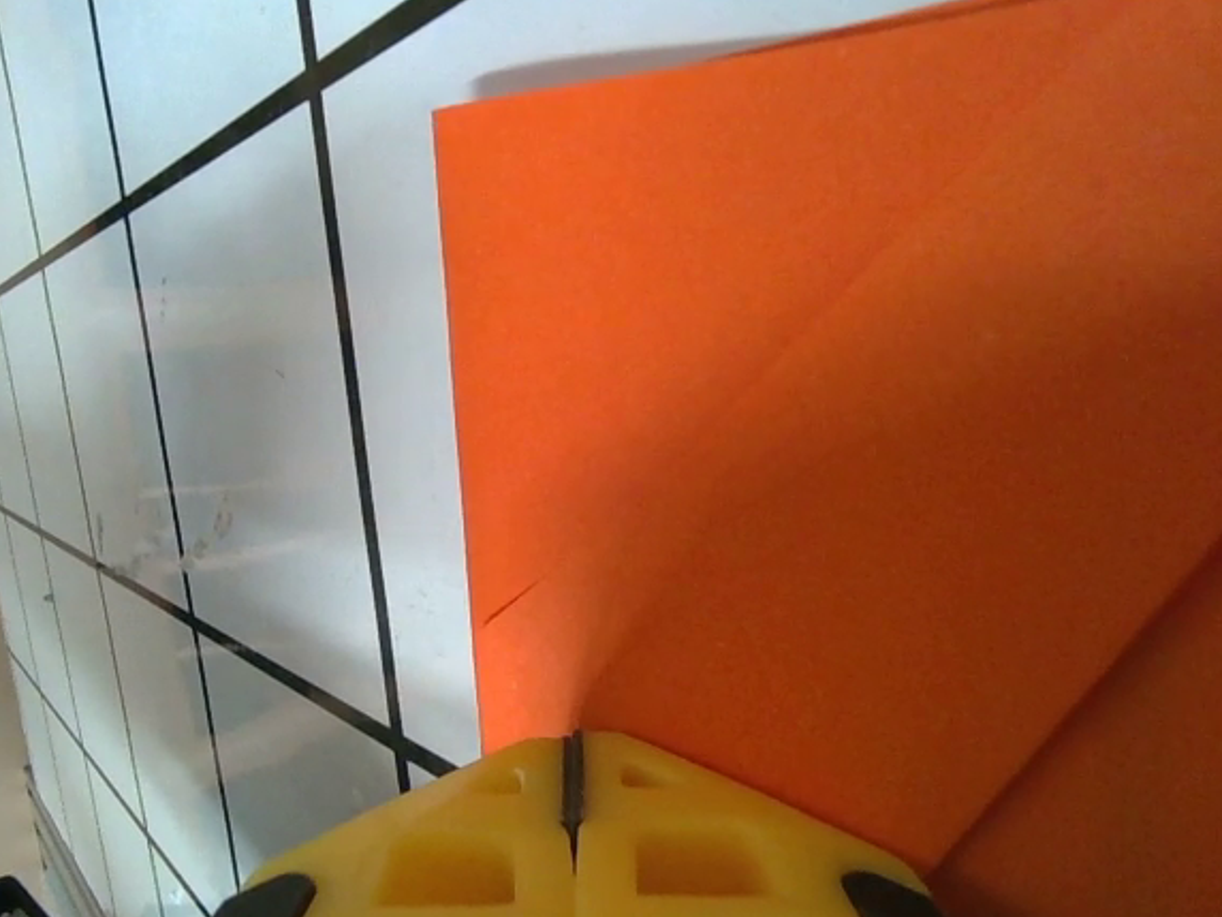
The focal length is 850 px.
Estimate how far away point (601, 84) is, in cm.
7.5
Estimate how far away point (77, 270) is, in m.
0.235
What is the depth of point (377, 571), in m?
0.129
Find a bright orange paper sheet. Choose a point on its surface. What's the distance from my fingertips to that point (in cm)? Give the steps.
Where the fingertips would meet: pixel (575, 784), depth ≈ 9.3 cm
Bright orange paper sheet: pixel (849, 325), depth ≈ 6.1 cm
Forward = object depth - fingertip depth = 6.1 - 9.3 = -3.2 cm
Right of the fingertips ≈ 1.9 cm
Down from the fingertips ≈ -4.5 cm
Straight-line distance = √(forward² + right² + down²) = √((-3.2)² + 1.9² + (-4.5)²) = 5.8 cm
